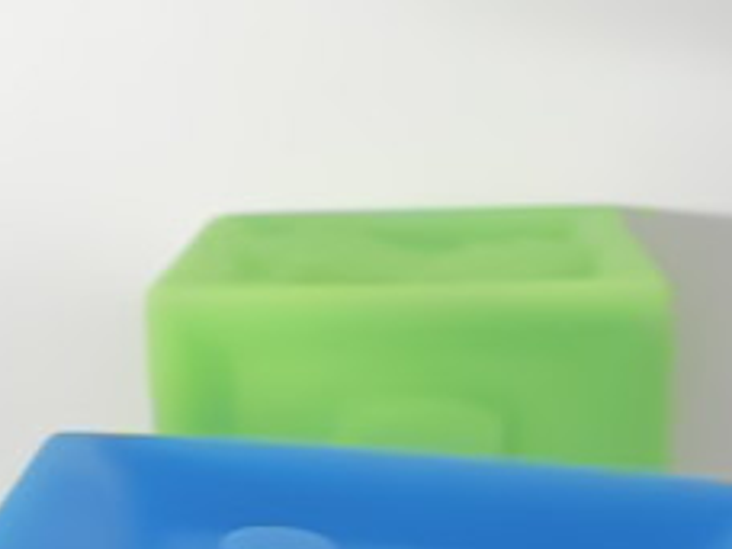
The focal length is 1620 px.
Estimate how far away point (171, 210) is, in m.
0.210
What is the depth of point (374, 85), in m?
0.206
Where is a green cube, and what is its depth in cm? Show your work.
Position in the image: (447, 329)
Opposite edges: (149, 338), (669, 338)
Span in the image = 669 - 149 = 520 px
Real span ≈ 5.3 cm
Distance from the camera = focal length · real span / span in the image = 1620 · 5.3 / 520 = 16.5 cm
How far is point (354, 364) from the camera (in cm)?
16.6
